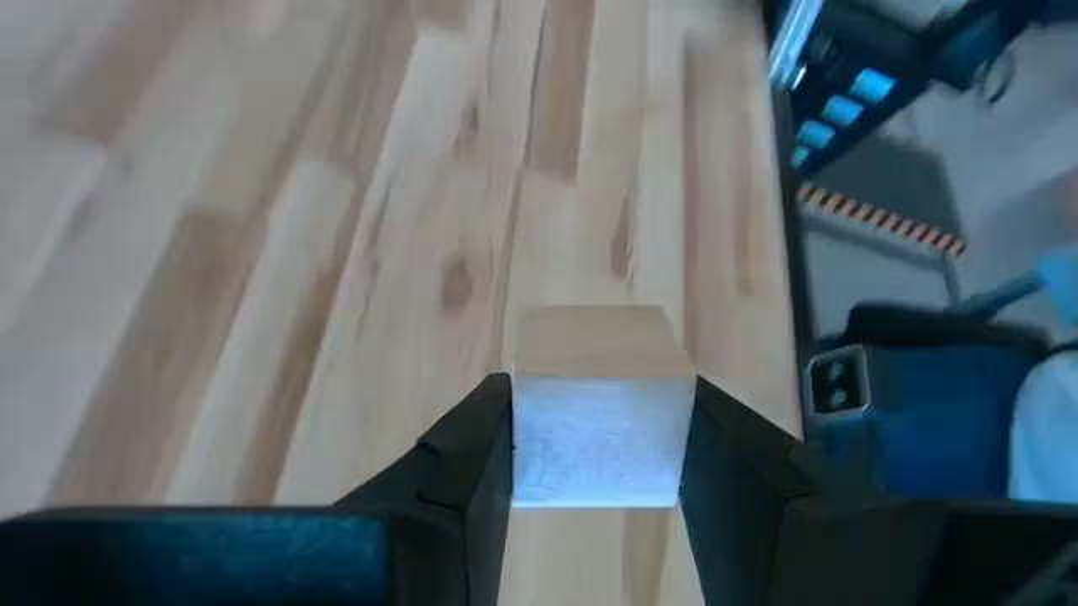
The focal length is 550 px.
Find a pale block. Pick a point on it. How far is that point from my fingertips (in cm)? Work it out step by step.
Where the fingertips would meet: pixel (593, 403), depth ≈ 11.0 cm
Pale block: pixel (600, 409), depth ≈ 9.2 cm
Ahead = object depth - fingertip depth = 9.2 - 11.0 = -1.8 cm
Right of the fingertips ≈ 0.0 cm
Down from the fingertips ≈ -0.2 cm
Straight-line distance = sqrt(ahead^2 + right^2 + down^2) = sqrt((-1.8)^2 + 0.0^2 + (-0.2)^2) = 1.8 cm
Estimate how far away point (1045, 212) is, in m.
2.123
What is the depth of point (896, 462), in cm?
32.9
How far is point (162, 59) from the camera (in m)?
0.313
